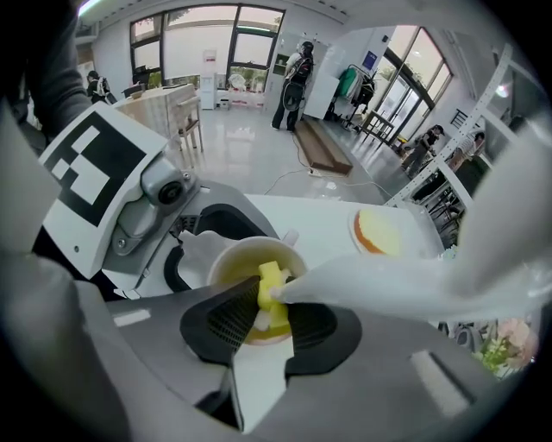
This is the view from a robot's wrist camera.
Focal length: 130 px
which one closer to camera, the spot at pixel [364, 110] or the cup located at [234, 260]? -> the cup located at [234, 260]
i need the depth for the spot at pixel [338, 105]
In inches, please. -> about 93.8 in
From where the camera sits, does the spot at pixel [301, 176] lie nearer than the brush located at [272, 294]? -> no
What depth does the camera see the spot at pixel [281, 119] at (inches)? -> about 82.6 in
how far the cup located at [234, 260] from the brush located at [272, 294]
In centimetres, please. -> about 4.3 cm
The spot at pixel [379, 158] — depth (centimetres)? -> about 219.8 cm
